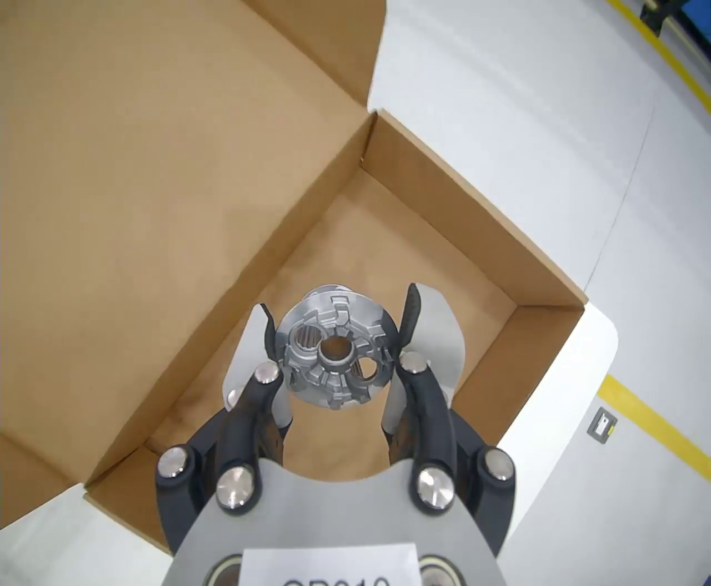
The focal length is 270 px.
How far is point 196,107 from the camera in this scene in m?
0.149

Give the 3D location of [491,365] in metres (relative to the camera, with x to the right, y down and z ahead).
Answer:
(0.124, 0.068, 0.234)

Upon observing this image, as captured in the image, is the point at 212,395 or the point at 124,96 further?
the point at 212,395

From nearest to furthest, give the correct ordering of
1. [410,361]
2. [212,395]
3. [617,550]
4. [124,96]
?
[410,361], [124,96], [212,395], [617,550]

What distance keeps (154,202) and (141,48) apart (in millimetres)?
94

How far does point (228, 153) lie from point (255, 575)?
7.08 inches

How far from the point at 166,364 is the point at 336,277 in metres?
0.132

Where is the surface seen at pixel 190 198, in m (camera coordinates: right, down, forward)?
(-0.094, -0.053, 0.152)

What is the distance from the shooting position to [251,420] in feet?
0.236

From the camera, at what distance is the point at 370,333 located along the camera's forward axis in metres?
0.109

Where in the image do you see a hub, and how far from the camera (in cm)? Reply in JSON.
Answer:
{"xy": [333, 354], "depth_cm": 11.3}

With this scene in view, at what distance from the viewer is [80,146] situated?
13.9cm

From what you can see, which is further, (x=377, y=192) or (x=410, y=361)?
(x=377, y=192)

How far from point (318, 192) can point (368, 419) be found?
0.189 m

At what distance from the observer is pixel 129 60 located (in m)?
0.140

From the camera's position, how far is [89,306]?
0.145m

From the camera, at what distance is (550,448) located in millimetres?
252

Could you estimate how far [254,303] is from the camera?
21.9 centimetres
